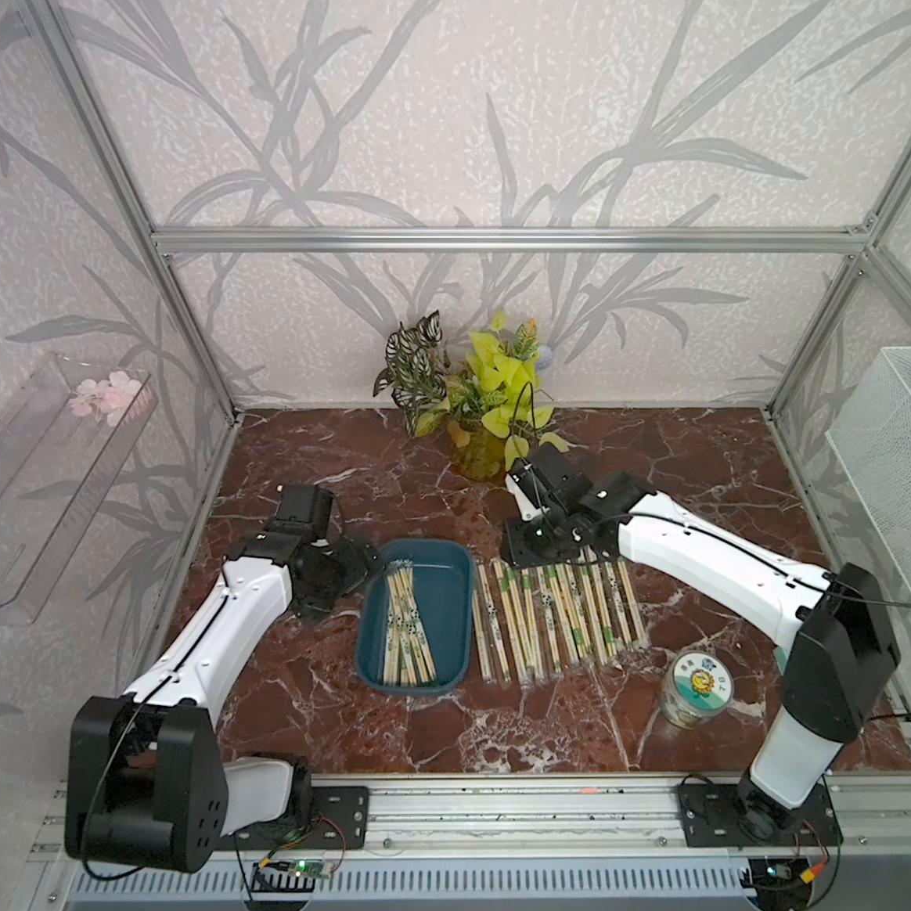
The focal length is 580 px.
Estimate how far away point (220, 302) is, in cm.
106.5
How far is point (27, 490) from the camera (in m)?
0.732
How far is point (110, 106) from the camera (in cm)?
81.8
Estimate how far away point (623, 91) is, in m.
0.816
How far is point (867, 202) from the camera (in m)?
0.930
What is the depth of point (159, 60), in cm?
77.6
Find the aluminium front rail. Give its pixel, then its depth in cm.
(883, 817), 76.4 cm
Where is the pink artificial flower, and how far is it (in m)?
(118, 398), 0.773 m
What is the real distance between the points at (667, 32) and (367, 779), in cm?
108.7
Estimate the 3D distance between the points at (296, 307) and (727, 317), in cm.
82.5
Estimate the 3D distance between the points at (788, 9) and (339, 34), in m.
0.585
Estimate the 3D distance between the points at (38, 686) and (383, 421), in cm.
70.0
